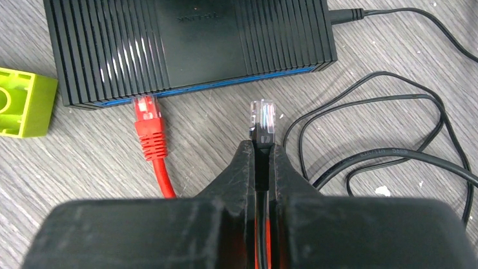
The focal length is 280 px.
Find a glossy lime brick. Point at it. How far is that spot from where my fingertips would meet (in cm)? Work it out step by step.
Where the fingertips would meet: at (264, 151), depth: about 14.9 cm
Glossy lime brick: at (26, 88), depth: about 13.6 cm
Ahead = object depth - fingertip depth = 13.6 - 14.9 = -1.3 cm
Right of the fingertips: about -11.7 cm
Down from the fingertips: about -3.2 cm
Total distance = sqrt(ahead^2 + right^2 + down^2) = sqrt((-1.3)^2 + (-11.7)^2 + (-3.2)^2) = 12.2 cm
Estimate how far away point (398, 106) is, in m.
0.18
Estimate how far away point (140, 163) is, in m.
0.16
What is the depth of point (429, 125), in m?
0.19
